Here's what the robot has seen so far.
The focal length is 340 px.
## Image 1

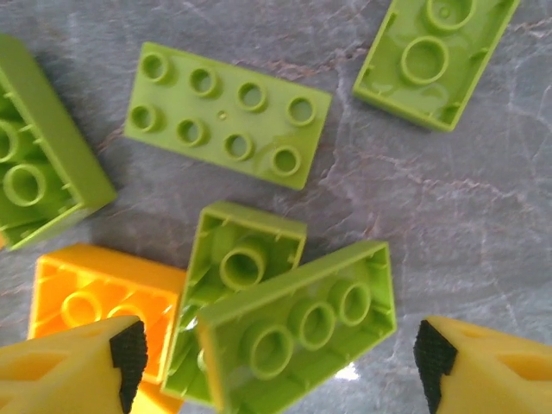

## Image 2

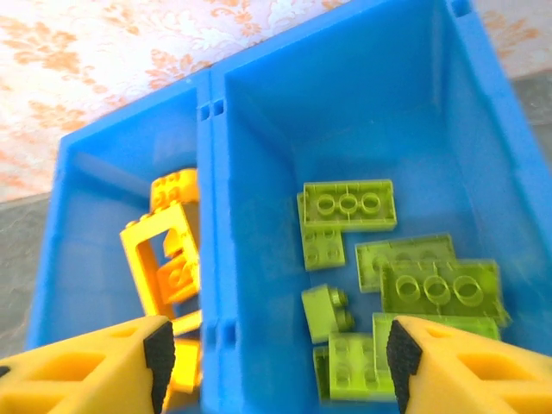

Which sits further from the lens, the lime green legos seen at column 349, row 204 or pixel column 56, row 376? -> The lime green legos seen at column 349, row 204.
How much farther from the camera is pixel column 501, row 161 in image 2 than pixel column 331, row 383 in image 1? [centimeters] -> 2.4 cm.
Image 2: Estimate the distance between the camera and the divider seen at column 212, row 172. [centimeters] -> 19.8 cm.
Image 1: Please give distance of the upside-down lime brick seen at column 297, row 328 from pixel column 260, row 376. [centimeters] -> 1.5 cm.
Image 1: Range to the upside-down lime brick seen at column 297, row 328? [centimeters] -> 9.1 cm.
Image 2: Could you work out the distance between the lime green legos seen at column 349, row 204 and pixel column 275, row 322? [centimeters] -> 10.2 cm.
